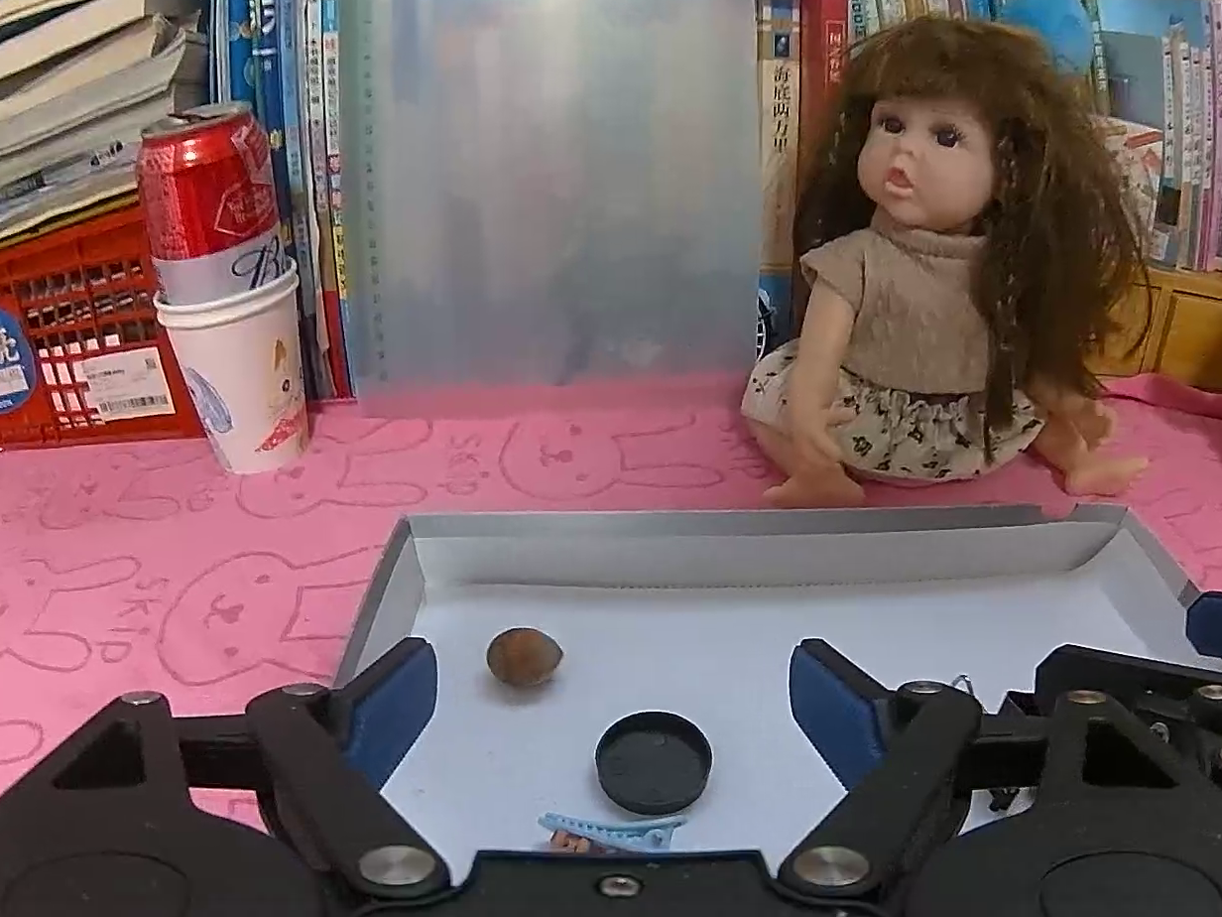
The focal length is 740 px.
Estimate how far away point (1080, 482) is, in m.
0.326
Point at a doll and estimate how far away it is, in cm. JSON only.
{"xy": [930, 273], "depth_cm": 31.5}
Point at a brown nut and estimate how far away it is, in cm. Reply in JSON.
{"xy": [524, 655], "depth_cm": 22.8}
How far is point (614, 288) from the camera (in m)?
0.393
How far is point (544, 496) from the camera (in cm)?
34.0
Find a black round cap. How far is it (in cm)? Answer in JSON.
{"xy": [653, 762], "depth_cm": 20.3}
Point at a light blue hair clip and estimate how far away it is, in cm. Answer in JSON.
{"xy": [613, 832], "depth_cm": 17.4}
